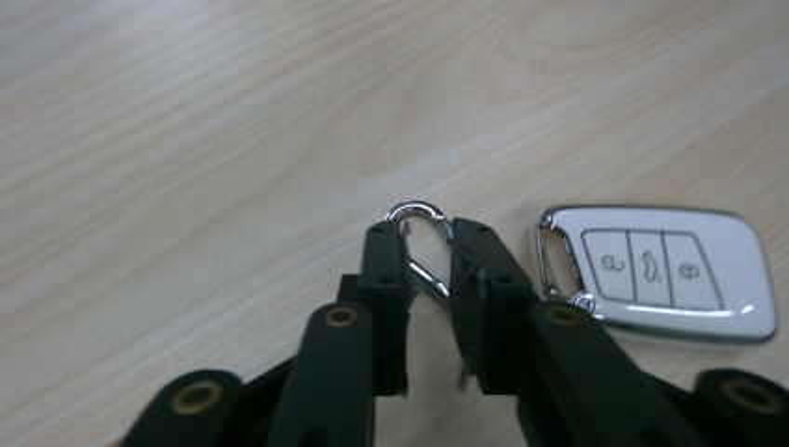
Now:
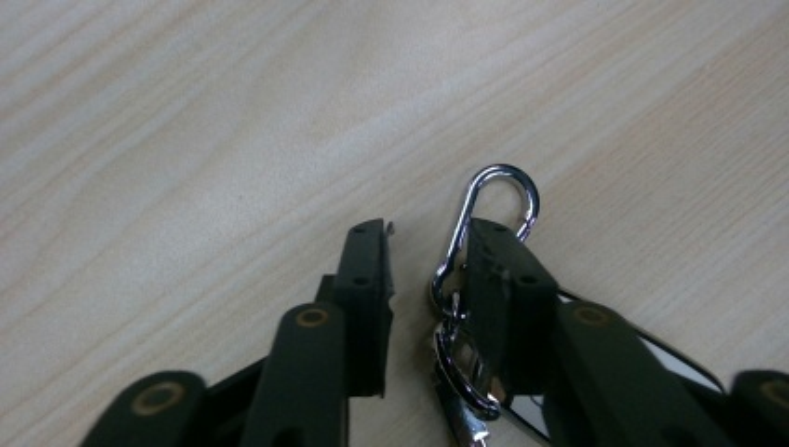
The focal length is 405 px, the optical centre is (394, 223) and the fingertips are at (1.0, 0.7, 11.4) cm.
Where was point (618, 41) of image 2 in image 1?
[619, 119]
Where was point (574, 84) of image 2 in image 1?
[583, 149]
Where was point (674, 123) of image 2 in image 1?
[674, 186]
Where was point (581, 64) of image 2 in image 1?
[588, 134]
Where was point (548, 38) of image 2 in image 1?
[559, 113]
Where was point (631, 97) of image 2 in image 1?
[634, 162]
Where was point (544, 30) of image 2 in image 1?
[555, 108]
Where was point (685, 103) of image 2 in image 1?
[682, 170]
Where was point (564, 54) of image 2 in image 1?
[574, 126]
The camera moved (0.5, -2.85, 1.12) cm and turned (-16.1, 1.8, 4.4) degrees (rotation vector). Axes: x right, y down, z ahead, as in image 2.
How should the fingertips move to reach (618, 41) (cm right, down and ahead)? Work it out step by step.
In image 1: (619, 119)
Lens distortion: small
Corrected for the turn = (619, 119) rotated by (16.1, -1.8, -4.4) degrees = (616, -32)
Parallax in y = -32 - 41 = -73 px
Pixels from centre = -32 - 223 = -255 px
Depth = (focal length * move down - pixels from centre * move ahead) / parallax = (405 * (-2.85) - (-255) * 1.12) / (-73) = (-1154.25 - (-285.6)) / (-73) = -868.65 / (-73) = 11.9 cm
Right of the camera = (x - centre x) * depth / focal length = (618 - 394) * 11.9 / 405 = 6.6 cm
Down from the camera = (y - centre y) * depth / focal length = (41 - 223) * 11.9 / 405 = -5.3 cm
From the fingertips = (right, down, depth) - fingertips = (6.6, -5.3, 11.9) - (1.0, 0.7, 11.4) = (5.6, -6.0, 0.5) cm
If I closed now, would that point be between the fingertips? no
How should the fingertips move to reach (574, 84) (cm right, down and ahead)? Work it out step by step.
In image 1: (583, 149)
Lens distortion: small
Corrected for the turn = (583, 149) rotated by (16.1, -1.8, -4.4) degrees = (575, 8)
Parallax in y = 8 - 84 = -76 px
Pixels from centre = 8 - 223 = -215 px
Depth = (focal length * move down - pixels from centre * move ahead) / parallax = (405 * (-2.85) - (-215) * 1.12) / (-76) = (-1154.25 - (-240.8)) / (-76) = -913.45 / (-76) = 12.0 cm
Right of the camera = (x - centre x) * depth / focal length = (574 - 394) * 12.0 / 405 = 5.3 cm
Down from the camera = (y - centre y) * depth / focal length = (84 - 223) * 12.0 / 405 = -4.1 cm
From the fingertips = (right, down, depth) - fingertips = (5.3, -4.1, 12.0) - (1.0, 0.7, 11.4) = (4.3, -4.8, 0.6) cm
If I closed now, would that point be between the fingertips? no
